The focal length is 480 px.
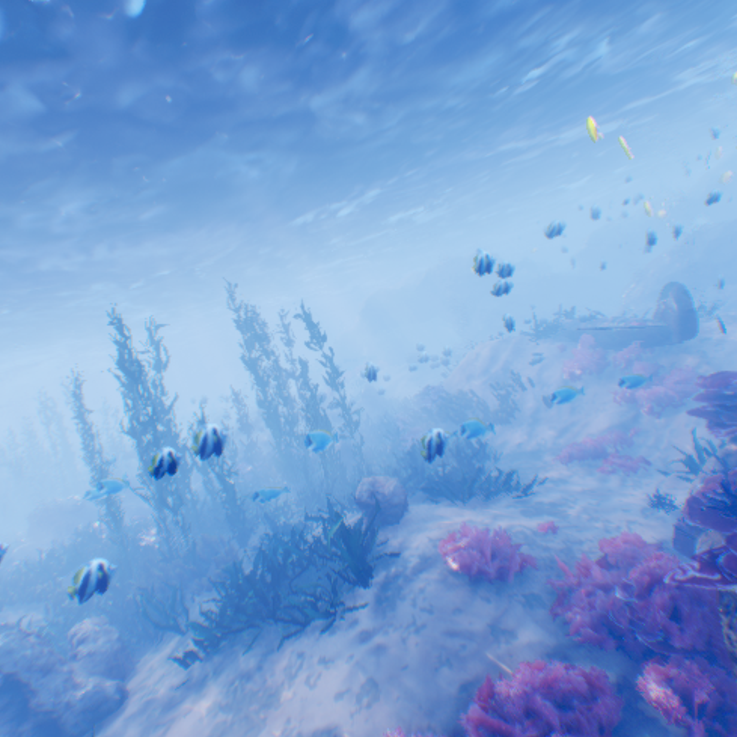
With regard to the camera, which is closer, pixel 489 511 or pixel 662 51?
pixel 489 511

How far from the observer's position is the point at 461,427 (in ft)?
37.7

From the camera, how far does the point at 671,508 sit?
11.4 meters

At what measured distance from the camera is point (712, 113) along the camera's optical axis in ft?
106

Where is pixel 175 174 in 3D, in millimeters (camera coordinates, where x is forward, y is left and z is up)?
(15467, 6610, 6672)

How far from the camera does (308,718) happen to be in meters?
7.42

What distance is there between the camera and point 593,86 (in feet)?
66.0

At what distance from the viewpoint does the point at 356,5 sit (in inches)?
398

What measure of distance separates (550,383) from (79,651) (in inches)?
679

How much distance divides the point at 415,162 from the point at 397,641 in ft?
66.5

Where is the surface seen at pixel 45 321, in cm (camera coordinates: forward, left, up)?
(3134, 2225, 329)

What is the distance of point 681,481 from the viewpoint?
41.8ft

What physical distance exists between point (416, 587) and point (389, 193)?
22.4 metres

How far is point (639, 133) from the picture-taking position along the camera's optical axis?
31.4m

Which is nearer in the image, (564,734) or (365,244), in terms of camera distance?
(564,734)

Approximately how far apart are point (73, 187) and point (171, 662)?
13403mm

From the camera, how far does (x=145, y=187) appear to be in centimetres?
1575

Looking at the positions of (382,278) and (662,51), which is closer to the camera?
(662,51)

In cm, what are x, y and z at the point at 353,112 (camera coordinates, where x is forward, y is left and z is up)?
(1525, 53, 850)

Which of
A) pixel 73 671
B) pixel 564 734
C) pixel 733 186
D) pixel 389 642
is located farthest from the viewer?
pixel 733 186

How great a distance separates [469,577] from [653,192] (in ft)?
261

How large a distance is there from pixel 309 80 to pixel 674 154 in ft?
145

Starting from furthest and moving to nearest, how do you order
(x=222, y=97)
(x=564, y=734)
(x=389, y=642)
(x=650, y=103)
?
(x=650, y=103), (x=222, y=97), (x=389, y=642), (x=564, y=734)
